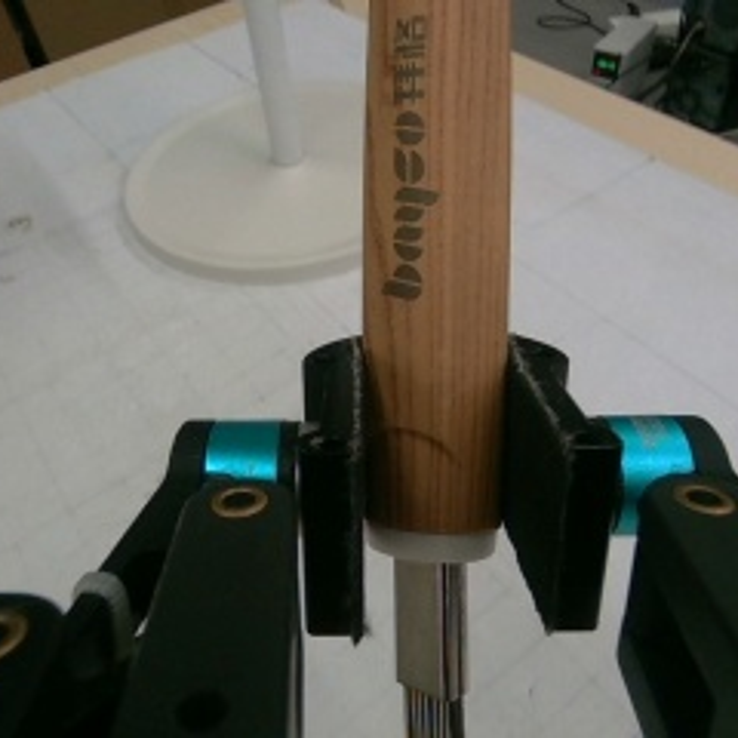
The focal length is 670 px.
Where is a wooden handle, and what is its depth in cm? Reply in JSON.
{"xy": [438, 142], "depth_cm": 9.1}
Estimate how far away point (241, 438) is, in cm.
8.4
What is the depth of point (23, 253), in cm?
40.4
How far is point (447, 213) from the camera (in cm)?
9.2
